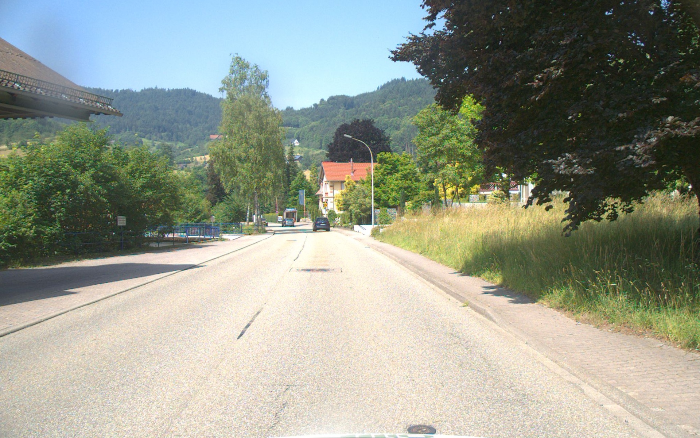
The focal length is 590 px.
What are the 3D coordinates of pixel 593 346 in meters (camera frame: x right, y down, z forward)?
(2.74, 1.43, 6.78)

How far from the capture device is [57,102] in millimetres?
14626

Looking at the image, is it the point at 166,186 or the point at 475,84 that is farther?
the point at 166,186

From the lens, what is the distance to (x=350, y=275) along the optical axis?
51.5ft

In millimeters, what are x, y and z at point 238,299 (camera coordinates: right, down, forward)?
(-2210, 1508, 11098)

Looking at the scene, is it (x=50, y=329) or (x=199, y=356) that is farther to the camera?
(x=50, y=329)

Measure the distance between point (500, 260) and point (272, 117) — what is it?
57526 mm

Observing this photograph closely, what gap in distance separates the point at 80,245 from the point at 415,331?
2464 centimetres

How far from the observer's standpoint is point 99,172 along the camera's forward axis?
28.8 metres

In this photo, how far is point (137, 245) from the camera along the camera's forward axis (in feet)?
114

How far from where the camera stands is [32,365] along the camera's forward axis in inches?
258

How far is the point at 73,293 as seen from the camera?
13.0 m

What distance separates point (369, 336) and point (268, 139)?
53.4m

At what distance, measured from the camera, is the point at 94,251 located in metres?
29.8

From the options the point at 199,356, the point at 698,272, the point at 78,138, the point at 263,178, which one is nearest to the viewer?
the point at 199,356

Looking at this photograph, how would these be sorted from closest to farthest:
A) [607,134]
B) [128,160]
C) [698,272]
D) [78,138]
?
[607,134]
[698,272]
[78,138]
[128,160]

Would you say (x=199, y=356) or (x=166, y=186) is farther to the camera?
(x=166, y=186)

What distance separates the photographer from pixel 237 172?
59.4m

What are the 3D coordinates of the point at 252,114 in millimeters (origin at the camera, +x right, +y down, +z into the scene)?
(-10036, -9331, 57355)

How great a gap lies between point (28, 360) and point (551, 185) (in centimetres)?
780

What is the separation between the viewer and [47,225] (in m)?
26.5

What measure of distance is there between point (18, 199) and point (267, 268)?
14063 millimetres

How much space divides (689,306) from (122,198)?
2892cm
